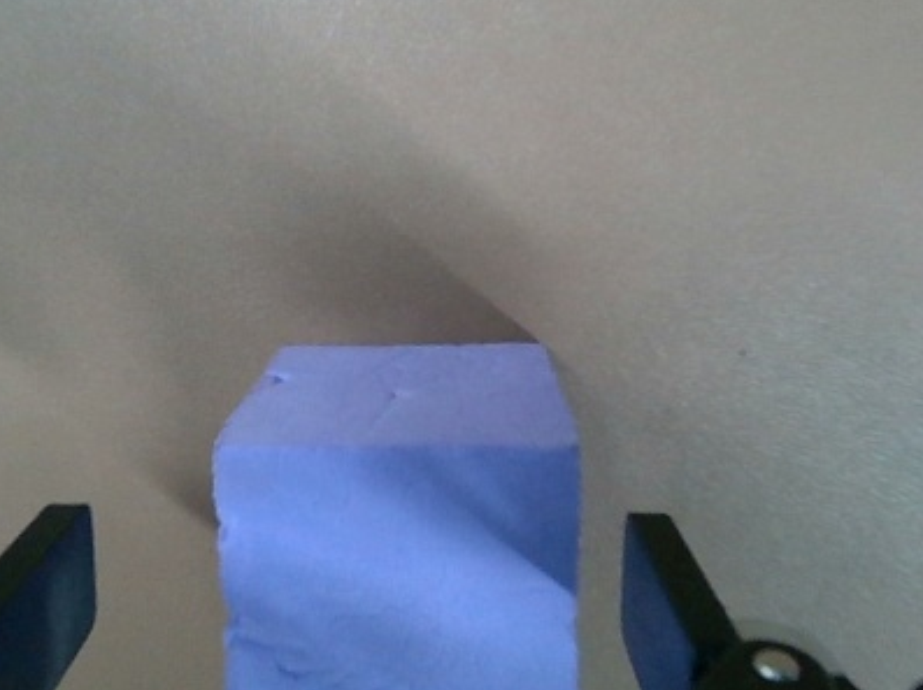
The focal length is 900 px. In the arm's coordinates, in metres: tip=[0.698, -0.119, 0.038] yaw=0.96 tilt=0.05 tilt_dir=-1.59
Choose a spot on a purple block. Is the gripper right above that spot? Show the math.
Purple block: at (398, 542)
Going straight down, the gripper lands at: (360, 557)
Gap right in the picture ≈ 0.008 m
Gap up in the picture ≈ 0.012 m
Picture right, in the arm's axes = (cos(yaw), sin(yaw)) = (cos(0.96), sin(0.96)) = (0.574, 0.819)
Picture up, in the arm's axes = (-sin(yaw), cos(yaw)) = (-0.819, 0.574)
Move = gap right · picture right + gap up · picture up = 0.008 · (0.574, 0.819) + 0.012 · (-0.819, 0.574) = (-0.005, 0.013) m
Target = tip + move = (0.698, -0.119) + (-0.005, 0.013) = (0.693, -0.106) m
Length of the move = √((-0.005)² + 0.013²) = 0.014 m
Lined up (within 0.02 m)? 0.014 < 0.02, so yes
